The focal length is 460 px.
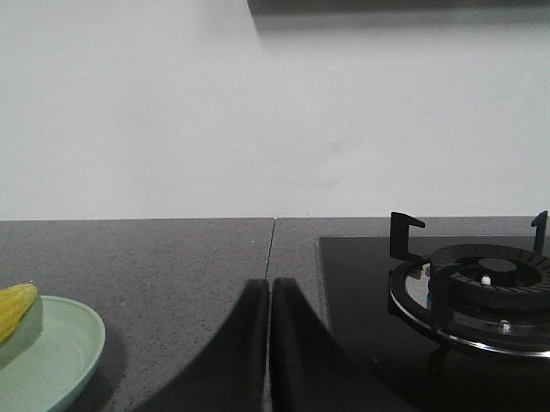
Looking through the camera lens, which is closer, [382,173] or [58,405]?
[58,405]

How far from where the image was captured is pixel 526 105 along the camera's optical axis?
632 mm

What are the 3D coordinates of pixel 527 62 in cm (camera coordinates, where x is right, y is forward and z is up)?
(33.5, 61.5, 19.1)

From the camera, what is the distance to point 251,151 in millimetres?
666

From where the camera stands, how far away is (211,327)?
0.394 meters

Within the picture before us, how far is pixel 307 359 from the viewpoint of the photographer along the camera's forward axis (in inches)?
3.11

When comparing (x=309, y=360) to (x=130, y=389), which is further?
(x=130, y=389)

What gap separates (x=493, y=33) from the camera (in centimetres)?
60.6

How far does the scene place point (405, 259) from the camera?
1.582 ft

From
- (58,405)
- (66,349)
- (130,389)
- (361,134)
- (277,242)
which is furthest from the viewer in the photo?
(361,134)

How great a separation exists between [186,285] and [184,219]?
0.232 metres

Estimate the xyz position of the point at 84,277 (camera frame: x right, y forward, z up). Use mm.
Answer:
(-207, 502, -78)

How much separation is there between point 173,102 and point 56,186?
0.734 feet

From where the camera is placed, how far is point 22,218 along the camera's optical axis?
710 millimetres

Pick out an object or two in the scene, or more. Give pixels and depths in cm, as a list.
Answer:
- gas burner (487,287): 37.0 cm
- green plate (40,360): 34.2 cm

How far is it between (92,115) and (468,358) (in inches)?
22.38

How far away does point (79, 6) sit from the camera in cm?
61.7

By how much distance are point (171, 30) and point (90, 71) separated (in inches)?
5.09
